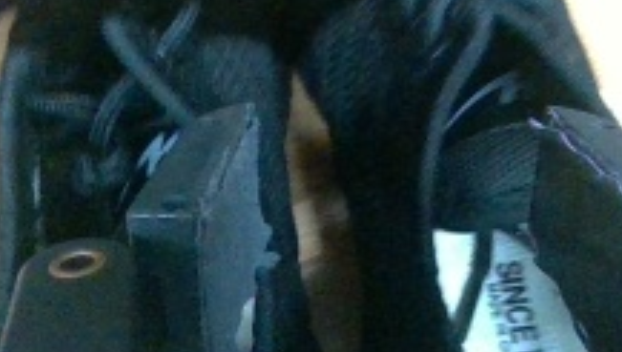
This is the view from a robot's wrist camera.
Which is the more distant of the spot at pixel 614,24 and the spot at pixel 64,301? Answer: the spot at pixel 614,24
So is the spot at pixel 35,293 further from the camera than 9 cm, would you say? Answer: no
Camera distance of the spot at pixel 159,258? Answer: 7.6 cm
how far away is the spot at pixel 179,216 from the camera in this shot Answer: 7.4 cm
